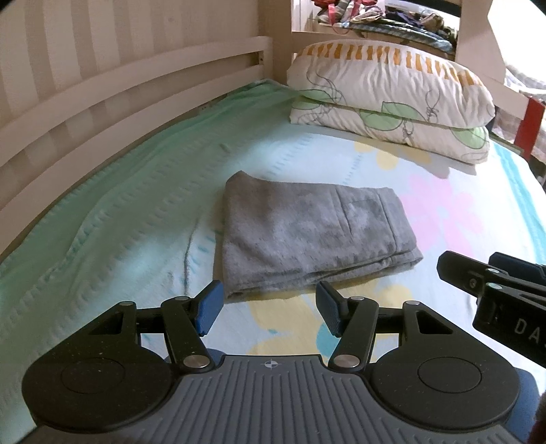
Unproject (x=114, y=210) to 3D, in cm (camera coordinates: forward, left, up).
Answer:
(42.1, 31.2, 2.8)

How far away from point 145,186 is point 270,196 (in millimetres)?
271

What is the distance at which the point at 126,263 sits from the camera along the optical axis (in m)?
0.35

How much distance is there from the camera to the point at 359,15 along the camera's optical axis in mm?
1026

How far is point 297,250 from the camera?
0.35 m

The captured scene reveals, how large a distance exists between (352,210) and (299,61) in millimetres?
477

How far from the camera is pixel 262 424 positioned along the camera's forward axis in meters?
0.04

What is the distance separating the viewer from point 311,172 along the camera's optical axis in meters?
0.55

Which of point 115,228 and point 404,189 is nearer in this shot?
point 115,228

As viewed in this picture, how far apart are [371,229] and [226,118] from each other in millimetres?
650

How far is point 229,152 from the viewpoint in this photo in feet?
2.02

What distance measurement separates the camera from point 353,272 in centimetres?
33.8

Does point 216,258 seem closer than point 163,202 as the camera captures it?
Yes

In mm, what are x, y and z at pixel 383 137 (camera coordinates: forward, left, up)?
(636, -304, 243)

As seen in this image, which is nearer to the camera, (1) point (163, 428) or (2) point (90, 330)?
(1) point (163, 428)

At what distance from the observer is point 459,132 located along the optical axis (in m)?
0.51

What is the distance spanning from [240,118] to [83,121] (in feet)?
1.64
